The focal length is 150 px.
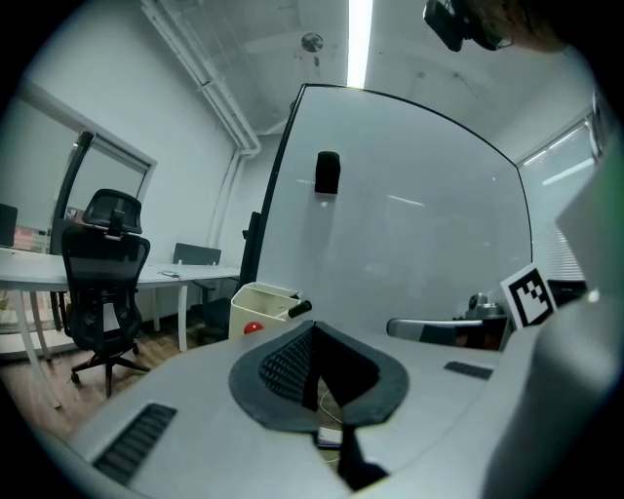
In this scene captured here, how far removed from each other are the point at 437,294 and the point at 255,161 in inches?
111.62

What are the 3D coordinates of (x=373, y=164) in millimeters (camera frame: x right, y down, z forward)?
(167, -228, 343)

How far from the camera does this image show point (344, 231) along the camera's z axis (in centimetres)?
33.1

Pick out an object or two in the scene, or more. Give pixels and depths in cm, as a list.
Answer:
- black marker [296,308]: 21.8 cm
- box [261,302]: 27.9 cm

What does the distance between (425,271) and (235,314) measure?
42.9cm

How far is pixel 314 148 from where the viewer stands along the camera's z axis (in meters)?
0.357

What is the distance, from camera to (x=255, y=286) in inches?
12.87

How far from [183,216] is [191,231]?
0.784 feet

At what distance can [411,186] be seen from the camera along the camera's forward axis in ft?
1.086

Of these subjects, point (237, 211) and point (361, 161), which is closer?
point (361, 161)

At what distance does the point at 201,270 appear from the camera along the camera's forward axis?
1385mm

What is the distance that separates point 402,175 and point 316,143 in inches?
9.88

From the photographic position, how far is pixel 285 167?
0.358 metres

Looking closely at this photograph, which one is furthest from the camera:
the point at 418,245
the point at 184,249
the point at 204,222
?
the point at 204,222

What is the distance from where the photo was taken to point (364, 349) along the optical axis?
0.065 metres

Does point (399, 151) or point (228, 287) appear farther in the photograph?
point (228, 287)

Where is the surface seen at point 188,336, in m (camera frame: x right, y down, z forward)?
(-1.340, 0.956, 1.194)

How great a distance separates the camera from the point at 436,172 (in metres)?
0.331
